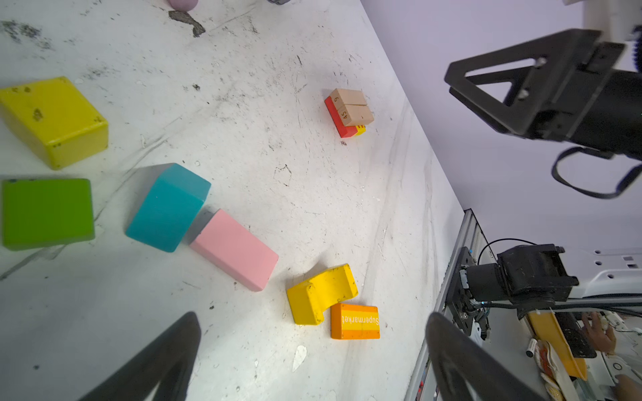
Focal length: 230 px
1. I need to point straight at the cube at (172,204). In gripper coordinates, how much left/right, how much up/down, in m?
left by 0.088 m, then up by 0.020 m
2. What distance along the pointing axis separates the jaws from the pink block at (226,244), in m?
0.071 m
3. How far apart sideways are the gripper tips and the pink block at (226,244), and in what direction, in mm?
left by 62 mm
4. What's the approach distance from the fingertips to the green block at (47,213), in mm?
37 mm
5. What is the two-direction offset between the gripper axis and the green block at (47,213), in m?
left by 0.131 m, then up by 0.031 m
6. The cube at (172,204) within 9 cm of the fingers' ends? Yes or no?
no
